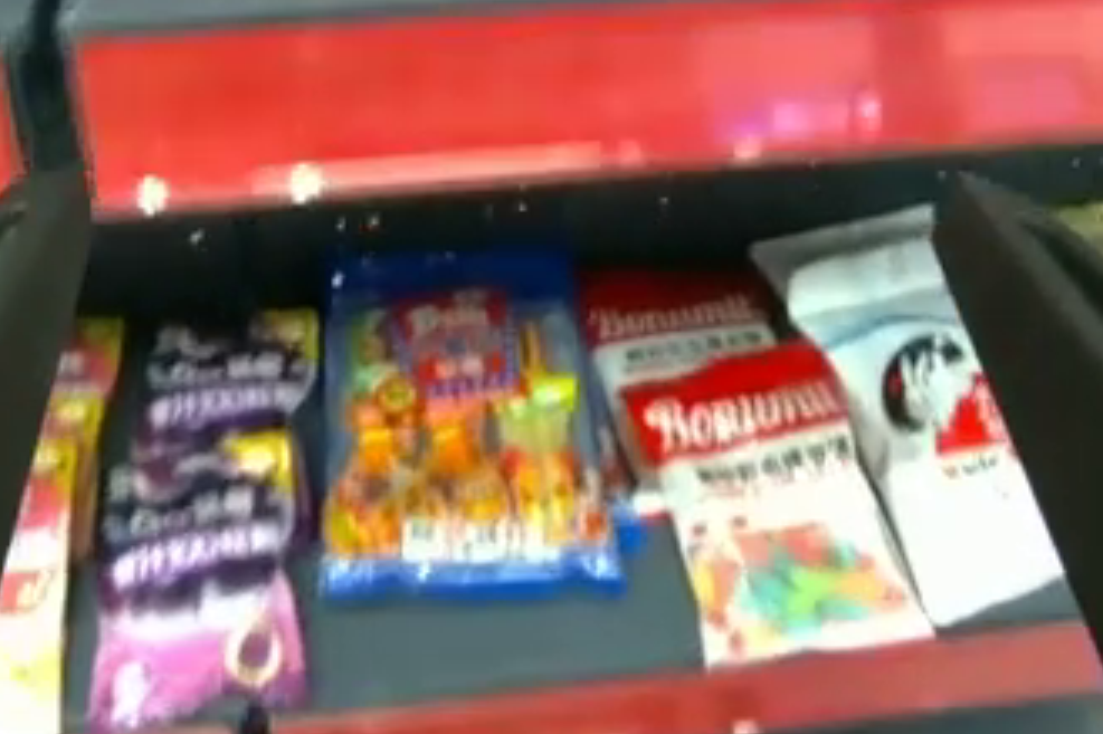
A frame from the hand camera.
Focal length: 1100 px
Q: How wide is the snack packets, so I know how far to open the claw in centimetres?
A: About 15.7 centimetres.
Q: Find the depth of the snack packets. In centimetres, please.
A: 61.8 centimetres.
